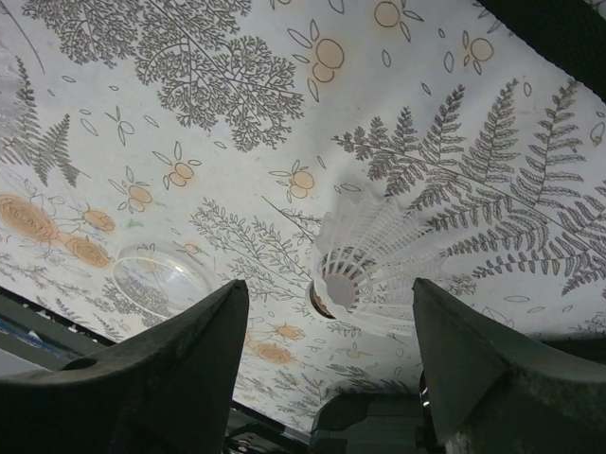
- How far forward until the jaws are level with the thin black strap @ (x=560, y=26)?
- 4.7 cm from the fingertips.
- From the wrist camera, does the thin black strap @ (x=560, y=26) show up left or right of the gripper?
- Going by the photo, right.
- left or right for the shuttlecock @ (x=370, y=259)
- That's right.
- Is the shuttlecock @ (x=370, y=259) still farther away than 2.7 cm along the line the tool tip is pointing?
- yep
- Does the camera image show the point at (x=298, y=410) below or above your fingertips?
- The point at (x=298, y=410) appears below the fingertips in the camera image.
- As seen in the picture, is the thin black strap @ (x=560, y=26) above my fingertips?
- Yep.
